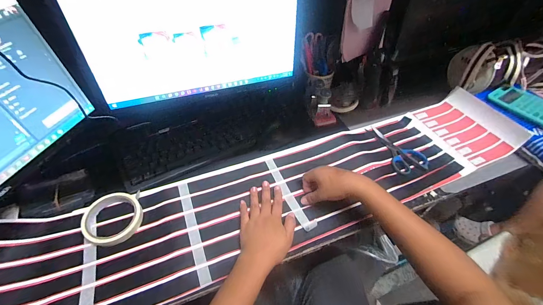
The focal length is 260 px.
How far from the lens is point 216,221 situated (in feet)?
1.58

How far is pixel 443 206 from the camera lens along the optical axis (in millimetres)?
1092

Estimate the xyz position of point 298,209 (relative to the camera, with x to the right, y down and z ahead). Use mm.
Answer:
(53, 111, 501)

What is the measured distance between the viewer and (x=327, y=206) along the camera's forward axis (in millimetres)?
507

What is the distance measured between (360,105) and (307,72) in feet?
0.54

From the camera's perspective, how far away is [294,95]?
644mm

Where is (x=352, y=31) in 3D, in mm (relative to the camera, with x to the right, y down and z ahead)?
(186, -277, 592)

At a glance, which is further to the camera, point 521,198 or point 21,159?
point 521,198

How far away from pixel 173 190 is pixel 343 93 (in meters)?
0.47

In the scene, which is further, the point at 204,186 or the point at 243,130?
the point at 243,130

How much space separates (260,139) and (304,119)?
0.13m

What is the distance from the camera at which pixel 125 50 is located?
0.47 metres

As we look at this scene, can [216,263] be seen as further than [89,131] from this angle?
No

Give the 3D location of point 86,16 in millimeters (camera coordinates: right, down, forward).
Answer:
(-300, -220, 418)

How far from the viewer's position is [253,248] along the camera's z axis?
16.24 inches

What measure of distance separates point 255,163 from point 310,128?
0.18 metres

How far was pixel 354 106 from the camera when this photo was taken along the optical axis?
657 millimetres

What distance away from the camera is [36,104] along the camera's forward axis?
1.389 ft

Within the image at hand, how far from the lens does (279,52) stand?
59.2 centimetres

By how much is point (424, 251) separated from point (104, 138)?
583 millimetres

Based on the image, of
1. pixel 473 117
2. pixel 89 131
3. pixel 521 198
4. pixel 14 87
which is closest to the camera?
pixel 14 87

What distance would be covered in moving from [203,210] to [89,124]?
10.45 inches

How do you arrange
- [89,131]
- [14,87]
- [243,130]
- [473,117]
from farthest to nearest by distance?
[473,117] → [243,130] → [89,131] → [14,87]
